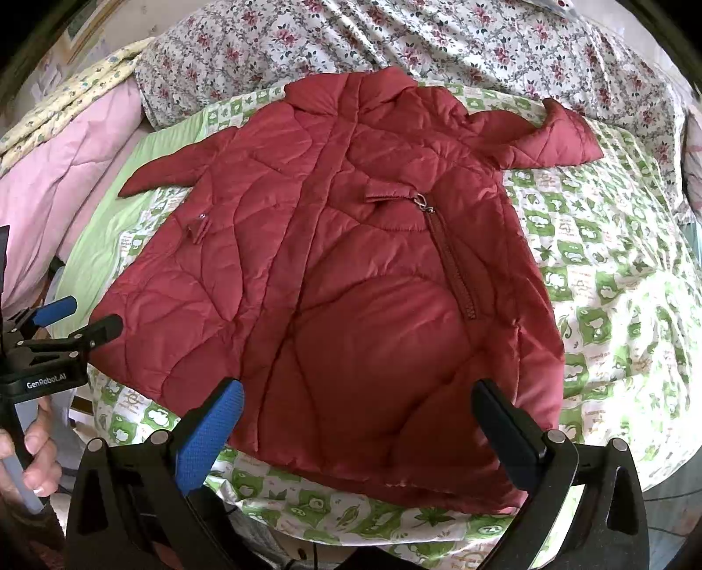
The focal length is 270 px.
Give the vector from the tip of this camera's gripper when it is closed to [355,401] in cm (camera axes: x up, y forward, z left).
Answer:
(-2.5, 2.7, 0.1)

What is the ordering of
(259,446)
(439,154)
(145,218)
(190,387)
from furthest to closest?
(145,218) > (439,154) > (190,387) > (259,446)

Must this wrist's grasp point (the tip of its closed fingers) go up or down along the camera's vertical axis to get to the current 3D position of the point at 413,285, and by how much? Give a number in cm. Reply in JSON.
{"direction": "up", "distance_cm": 4.8}

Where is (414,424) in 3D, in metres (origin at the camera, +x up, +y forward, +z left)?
(-0.068, 0.133, -0.032)

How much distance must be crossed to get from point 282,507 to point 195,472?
13.7 centimetres

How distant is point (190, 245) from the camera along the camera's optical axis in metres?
0.300

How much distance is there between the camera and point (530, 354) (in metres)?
0.123

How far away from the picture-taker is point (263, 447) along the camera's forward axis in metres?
0.176

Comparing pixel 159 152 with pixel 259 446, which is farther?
pixel 159 152

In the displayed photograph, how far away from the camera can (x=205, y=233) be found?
30.6 cm

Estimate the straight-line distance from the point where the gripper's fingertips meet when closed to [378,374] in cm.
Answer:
3.2

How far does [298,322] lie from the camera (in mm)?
234

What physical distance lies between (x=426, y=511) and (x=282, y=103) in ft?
2.081

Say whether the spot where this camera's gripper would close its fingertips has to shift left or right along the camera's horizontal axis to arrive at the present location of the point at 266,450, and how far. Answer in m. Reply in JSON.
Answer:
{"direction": "left", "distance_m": 0.070}

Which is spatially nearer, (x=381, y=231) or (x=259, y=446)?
(x=259, y=446)

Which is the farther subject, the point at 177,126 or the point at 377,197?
the point at 177,126

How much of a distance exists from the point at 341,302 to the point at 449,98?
401mm

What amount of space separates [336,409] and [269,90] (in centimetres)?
68.9

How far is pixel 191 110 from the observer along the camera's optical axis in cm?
53.8

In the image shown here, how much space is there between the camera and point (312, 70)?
0.447m

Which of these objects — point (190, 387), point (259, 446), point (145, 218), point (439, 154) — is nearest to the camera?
point (259, 446)

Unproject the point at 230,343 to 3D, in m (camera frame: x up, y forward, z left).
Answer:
(-0.041, 0.238, 0.121)

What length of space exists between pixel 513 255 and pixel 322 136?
363mm

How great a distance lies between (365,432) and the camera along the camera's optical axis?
146mm

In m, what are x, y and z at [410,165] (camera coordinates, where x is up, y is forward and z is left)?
(0.166, 0.299, -0.068)

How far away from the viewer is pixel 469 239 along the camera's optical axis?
22.3 cm
